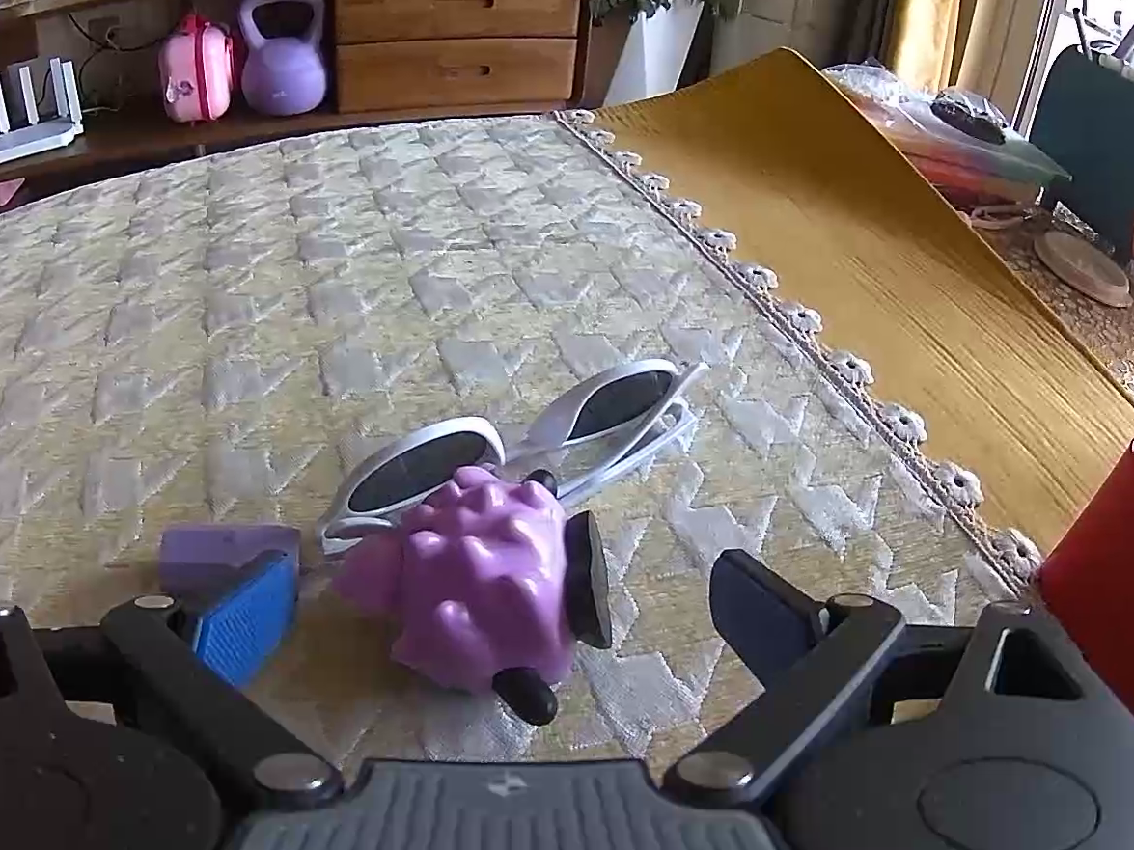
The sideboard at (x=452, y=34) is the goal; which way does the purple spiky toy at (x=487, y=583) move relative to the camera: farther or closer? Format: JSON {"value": "farther"}
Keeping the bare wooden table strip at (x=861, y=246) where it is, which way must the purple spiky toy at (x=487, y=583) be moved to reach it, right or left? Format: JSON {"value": "right"}
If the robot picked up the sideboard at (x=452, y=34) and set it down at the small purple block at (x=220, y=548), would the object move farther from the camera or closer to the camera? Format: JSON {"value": "closer"}
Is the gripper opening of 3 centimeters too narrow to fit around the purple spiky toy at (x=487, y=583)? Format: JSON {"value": true}
